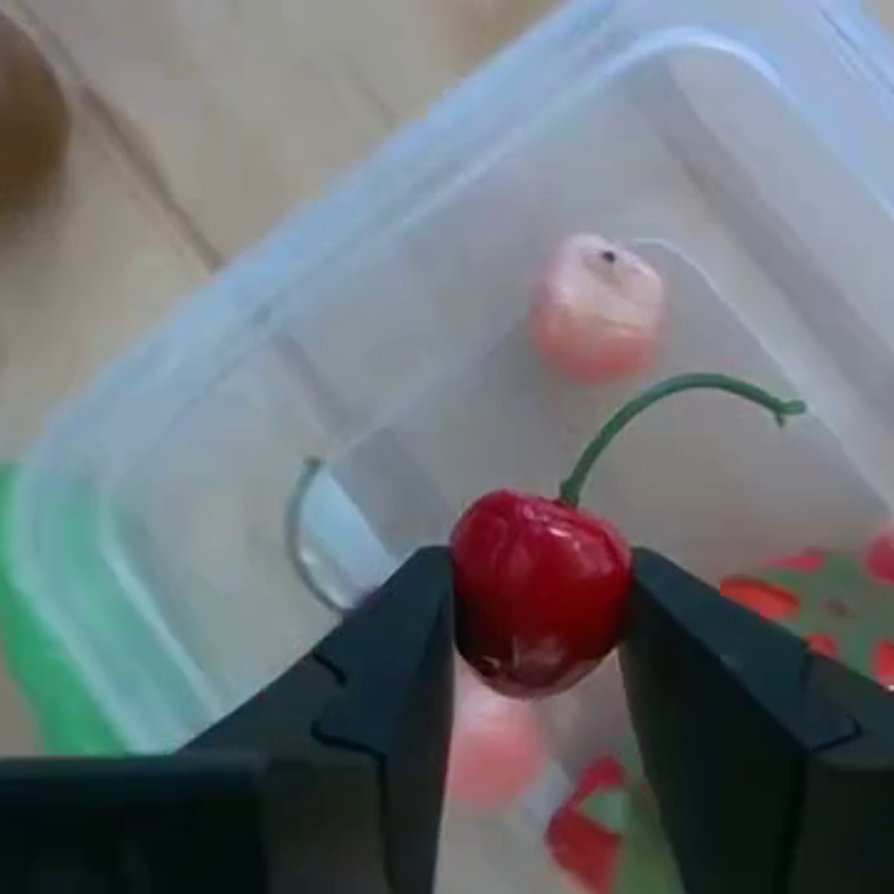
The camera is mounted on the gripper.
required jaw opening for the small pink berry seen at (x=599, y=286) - 3.1 cm
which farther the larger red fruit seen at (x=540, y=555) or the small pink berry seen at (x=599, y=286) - The small pink berry
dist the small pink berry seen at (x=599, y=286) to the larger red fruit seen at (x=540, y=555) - 10.9 cm
